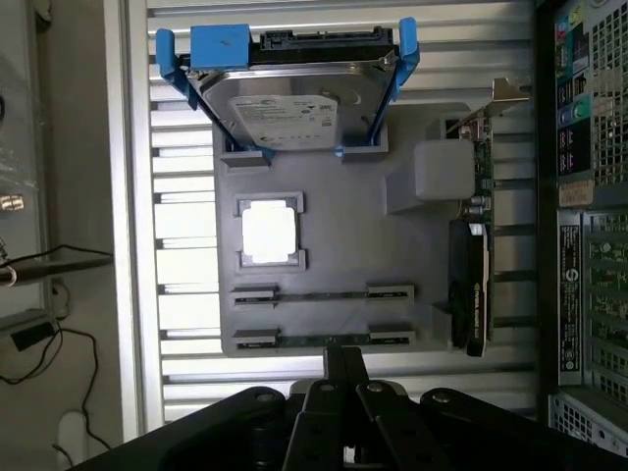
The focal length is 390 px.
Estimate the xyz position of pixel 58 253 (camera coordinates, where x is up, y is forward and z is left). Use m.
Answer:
(-0.042, 1.159, 0.773)

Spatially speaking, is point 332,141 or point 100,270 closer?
point 332,141

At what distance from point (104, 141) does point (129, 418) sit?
103.5 cm

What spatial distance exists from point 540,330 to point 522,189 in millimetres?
117

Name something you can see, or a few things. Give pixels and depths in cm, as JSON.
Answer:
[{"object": "ram", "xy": [299, 340], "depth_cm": 32.5}]

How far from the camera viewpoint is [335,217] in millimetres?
323

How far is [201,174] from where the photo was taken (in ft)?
1.092

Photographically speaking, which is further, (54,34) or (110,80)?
(54,34)

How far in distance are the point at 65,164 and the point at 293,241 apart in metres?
1.134

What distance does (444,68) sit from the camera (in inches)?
12.83

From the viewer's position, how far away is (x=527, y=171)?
32.4 cm

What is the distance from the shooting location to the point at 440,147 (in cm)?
18.6

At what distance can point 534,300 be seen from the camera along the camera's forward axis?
1.068 ft

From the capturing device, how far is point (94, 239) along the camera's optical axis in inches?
45.42

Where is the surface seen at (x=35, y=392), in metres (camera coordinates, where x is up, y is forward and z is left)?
(-0.491, 1.224, 0.890)

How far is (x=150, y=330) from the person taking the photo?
334 mm

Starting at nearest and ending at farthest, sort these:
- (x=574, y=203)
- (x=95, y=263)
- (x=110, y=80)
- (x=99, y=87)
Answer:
(x=574, y=203)
(x=110, y=80)
(x=95, y=263)
(x=99, y=87)

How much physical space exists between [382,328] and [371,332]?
1.4cm
